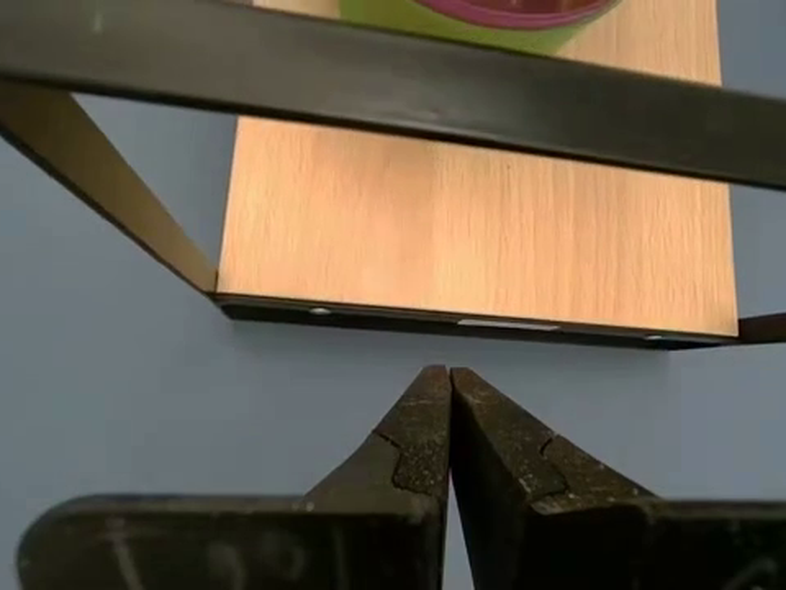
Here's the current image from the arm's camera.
To bring the jaws onto the small green plastic bowl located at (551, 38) vertically in the wrist view, the gripper should travel 0.076 metres up.
Relative to the gripper, the small green plastic bowl is on the right.
